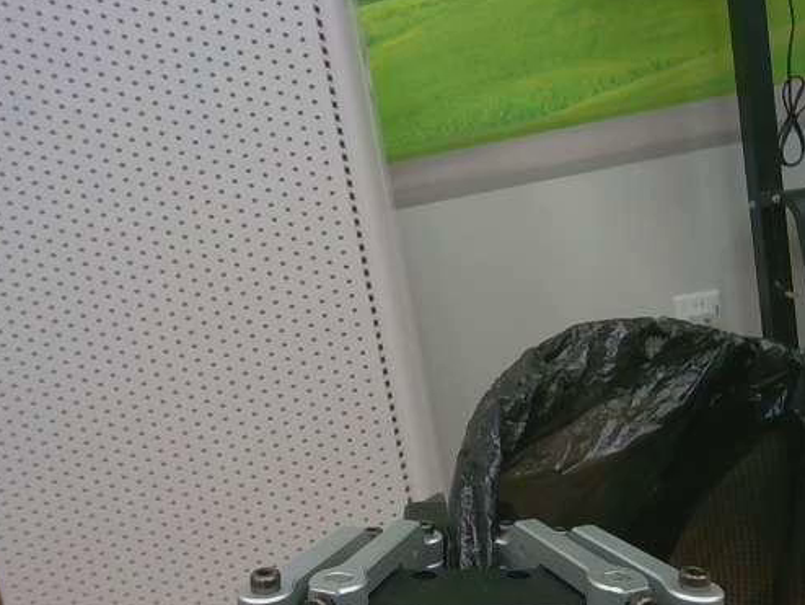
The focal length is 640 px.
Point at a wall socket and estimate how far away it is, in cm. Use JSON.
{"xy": [699, 307], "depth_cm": 120.2}
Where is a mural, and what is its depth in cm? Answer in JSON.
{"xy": [489, 54], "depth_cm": 116.7}
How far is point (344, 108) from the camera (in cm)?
68.9
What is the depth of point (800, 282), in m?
1.187
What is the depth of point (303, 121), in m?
0.685
